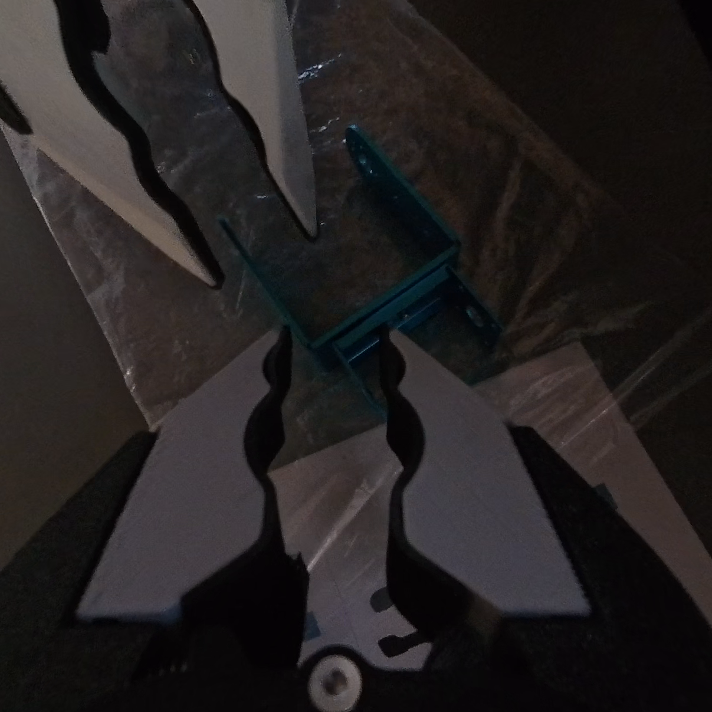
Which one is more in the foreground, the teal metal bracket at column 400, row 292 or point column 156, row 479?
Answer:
point column 156, row 479
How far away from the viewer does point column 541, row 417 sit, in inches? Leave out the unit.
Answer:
5.9
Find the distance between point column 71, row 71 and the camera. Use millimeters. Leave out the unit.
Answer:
123
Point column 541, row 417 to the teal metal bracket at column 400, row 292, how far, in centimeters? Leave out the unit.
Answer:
5.9
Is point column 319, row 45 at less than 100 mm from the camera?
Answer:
no
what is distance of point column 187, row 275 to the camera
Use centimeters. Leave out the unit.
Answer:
18.1
